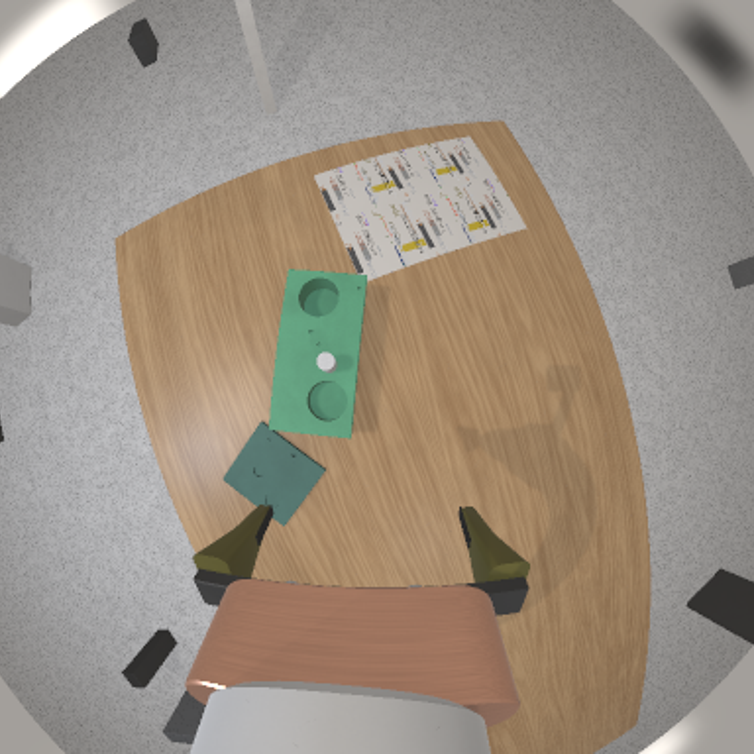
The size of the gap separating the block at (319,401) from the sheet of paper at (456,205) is 13 millimetres.
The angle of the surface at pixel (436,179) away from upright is 90°.
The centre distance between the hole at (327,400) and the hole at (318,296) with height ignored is 125 millimetres.
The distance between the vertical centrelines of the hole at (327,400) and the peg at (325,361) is 42 millimetres.
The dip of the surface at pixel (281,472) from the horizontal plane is 0°.
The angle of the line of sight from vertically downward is 4°.
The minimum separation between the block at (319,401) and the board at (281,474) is 13 millimetres.
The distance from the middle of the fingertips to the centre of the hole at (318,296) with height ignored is 174 millimetres.
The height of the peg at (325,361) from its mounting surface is 41 millimetres.
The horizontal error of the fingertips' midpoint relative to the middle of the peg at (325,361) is 92 millimetres.
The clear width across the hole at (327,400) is 47 millimetres.
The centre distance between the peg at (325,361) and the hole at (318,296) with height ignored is 83 millimetres.
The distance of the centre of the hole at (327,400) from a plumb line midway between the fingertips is 58 millimetres.
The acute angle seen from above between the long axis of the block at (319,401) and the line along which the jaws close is 84°.
